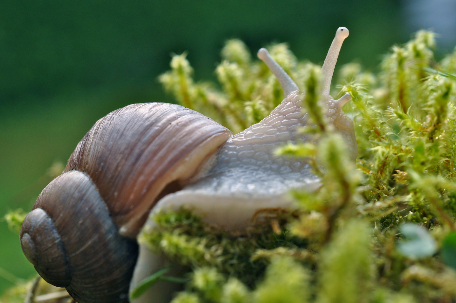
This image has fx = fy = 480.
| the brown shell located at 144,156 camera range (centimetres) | 8 |
